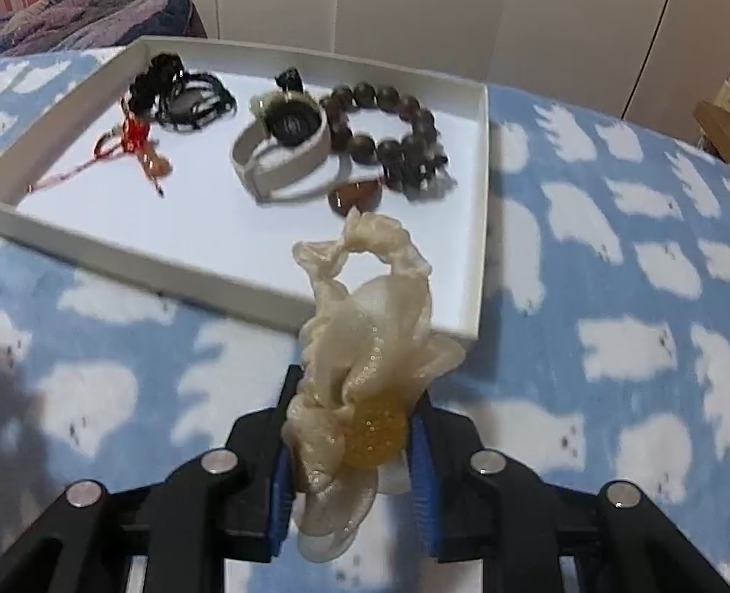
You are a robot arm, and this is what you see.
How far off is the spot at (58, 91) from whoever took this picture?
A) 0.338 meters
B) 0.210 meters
A)
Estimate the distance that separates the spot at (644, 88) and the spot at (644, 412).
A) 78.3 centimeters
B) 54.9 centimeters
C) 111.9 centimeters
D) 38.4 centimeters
C)
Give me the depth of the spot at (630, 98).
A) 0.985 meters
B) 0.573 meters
A)
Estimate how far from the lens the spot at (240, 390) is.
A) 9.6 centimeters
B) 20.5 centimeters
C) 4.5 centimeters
B)
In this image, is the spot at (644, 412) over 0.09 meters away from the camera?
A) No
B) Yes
B)
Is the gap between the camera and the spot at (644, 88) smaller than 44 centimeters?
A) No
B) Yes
A)
